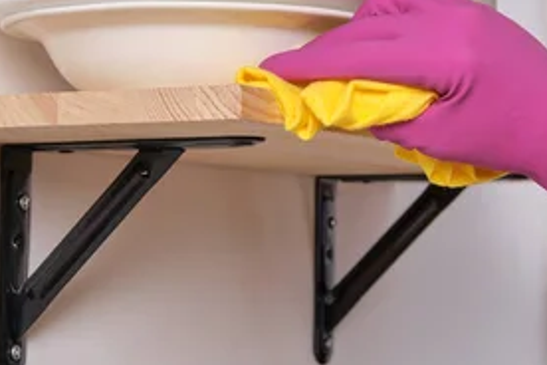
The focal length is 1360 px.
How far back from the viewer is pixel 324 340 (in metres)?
1.26

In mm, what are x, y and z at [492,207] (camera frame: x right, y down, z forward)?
(252, 29, 1558)

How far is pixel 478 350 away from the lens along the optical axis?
60.5 inches

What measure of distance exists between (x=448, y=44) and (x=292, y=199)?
0.56m

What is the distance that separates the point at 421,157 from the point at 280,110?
0.30 feet

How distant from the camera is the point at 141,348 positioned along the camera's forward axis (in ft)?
3.42

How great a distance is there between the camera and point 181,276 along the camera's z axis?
1088 mm

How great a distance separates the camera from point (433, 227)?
147 cm

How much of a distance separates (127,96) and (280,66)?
3.2 inches

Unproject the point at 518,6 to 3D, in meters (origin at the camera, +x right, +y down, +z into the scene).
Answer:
(0.29, -0.21, 1.61)

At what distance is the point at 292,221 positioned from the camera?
1.23 metres

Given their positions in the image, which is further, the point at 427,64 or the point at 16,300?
the point at 16,300

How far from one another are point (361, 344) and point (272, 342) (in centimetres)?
15

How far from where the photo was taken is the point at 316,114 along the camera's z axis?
0.69m

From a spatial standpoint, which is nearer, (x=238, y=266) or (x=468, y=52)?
(x=468, y=52)

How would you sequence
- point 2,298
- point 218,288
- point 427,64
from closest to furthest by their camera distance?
point 427,64
point 2,298
point 218,288

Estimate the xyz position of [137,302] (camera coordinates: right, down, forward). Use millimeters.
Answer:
(-103, 91, 1042)

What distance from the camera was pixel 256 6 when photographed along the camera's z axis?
0.75 meters

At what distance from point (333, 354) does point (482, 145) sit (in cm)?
60

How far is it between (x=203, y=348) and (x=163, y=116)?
44cm

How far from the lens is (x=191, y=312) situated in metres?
1.10

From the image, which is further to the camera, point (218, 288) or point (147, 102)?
point (218, 288)

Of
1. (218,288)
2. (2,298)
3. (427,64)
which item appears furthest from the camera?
(218,288)
